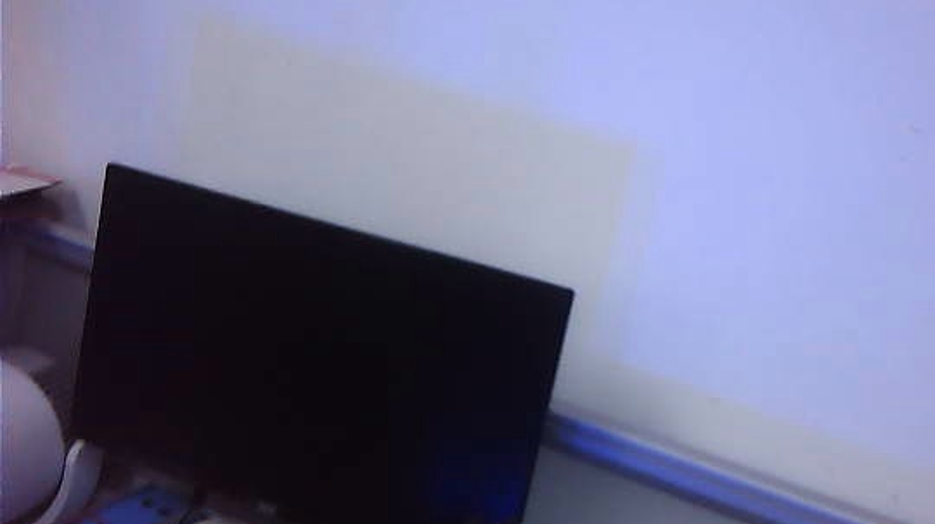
Quick check: width of the black monitor? A rough figure will do. Looks like 307 mm.
distance camera the black monitor
A rough figure will do. Looks like 807 mm.
